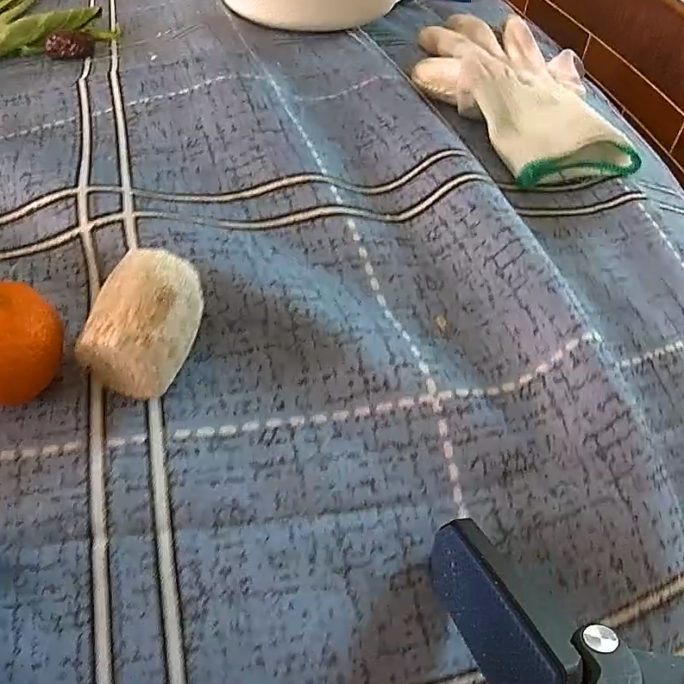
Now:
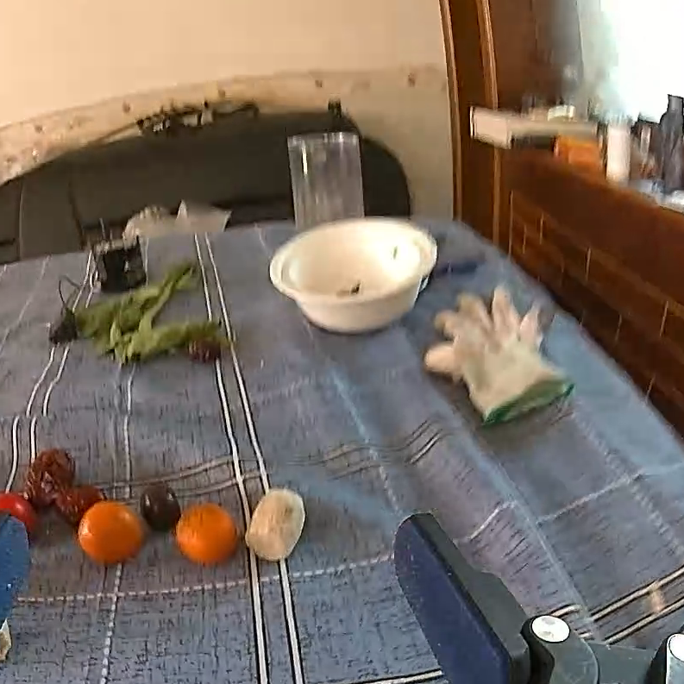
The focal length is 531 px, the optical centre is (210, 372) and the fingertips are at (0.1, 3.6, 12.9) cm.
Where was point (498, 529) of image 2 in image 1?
[576, 379]
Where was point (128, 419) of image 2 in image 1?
out of view
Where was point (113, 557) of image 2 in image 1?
out of view
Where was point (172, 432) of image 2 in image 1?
out of view
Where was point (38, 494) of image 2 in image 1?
out of view
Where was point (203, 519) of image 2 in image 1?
out of view
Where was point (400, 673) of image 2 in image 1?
out of view
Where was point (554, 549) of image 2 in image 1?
[645, 423]
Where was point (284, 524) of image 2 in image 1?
[154, 329]
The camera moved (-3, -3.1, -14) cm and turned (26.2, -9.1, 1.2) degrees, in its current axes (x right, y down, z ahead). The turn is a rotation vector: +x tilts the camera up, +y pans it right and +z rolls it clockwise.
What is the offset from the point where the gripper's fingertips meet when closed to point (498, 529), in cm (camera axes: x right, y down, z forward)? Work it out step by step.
In image 1: (576, 379)
Lens distortion: large, but it mostly cancels out here
Corrected for the turn = (576, 379) rotated by (-26.2, 9.1, -1.2) degrees = (782, 653)
Shift in x = 782 - 498 = 284 px
Pixels from centre = 782 - 210 = 572 px
Depth = (focal length · move right - pixels from centre · move ahead) / shift = (531 · (-3) - 572 · (-14)) / 284 = (-1593 - (-8008)) / 284 = 6415 / 284 = 22.6 cm
Right of the camera ≈ 14.2 cm
Down from the camera ≈ 7.7 cm
From the fingertips = (right, down, depth) - fingertips = (14.2, 7.7, 22.6) - (0.1, 3.6, 12.9) = (14.1, 4.1, 9.7) cm
Between the fingers? no
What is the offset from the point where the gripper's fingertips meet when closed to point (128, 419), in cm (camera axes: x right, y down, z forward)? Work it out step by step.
In image 1: out of view, so can't triangulate
Estimated depth ≈ 36.0 cm
Right of the camera = (x - centre x) · depth / focal length = (128 - 210) · 36.0 / 531 = -5.6 cm
Down from the camera = (y - centre y) · depth / focal length = (419 - 372) · 36.0 / 531 = 3.2 cm
From the fingertips = (right, down, depth) - fingertips = (-5.6, 3.2, 36.0) - (0.1, 3.6, 12.9) = (-5.7, -0.4, 23.1) cm
Between the fingers? no
